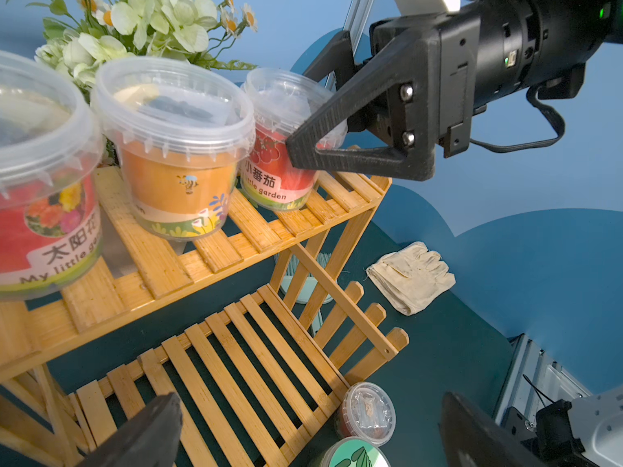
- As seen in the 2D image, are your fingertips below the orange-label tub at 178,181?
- Yes.
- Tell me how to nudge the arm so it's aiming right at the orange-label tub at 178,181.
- Just 6.0 cm left and 5.5 cm up.
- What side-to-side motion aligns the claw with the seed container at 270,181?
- About 2.6 cm left.
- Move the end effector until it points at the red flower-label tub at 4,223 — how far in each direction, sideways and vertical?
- Shift it 9.6 cm left and 5.5 cm up.
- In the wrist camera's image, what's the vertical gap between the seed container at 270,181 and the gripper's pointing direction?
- About 4.0 cm up.
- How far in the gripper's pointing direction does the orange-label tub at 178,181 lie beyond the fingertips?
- Close to 6.2 cm.
